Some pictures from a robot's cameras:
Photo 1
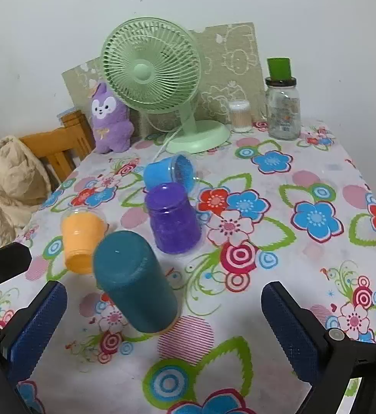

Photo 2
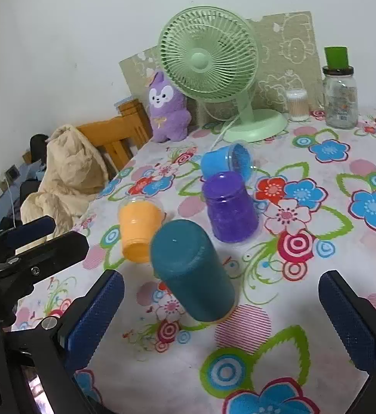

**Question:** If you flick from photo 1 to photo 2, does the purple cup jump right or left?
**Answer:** Right

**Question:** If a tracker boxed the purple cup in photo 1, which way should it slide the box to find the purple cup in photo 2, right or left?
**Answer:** Right

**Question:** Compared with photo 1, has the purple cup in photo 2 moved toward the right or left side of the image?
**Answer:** Right

